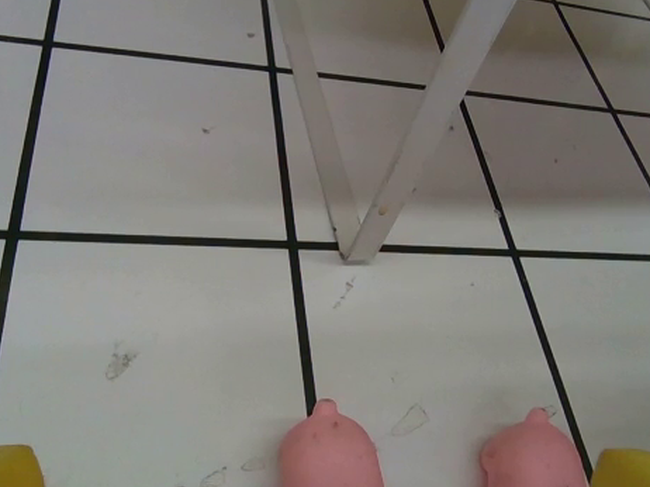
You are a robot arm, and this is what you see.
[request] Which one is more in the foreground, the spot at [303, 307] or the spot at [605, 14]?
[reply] spot at [303, 307]
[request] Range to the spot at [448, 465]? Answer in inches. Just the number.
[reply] 7.3
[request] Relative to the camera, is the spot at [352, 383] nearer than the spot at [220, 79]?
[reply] Yes.
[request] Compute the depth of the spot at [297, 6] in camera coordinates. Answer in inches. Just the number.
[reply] 11.9
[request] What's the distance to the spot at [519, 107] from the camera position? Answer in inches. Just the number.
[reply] 12.1
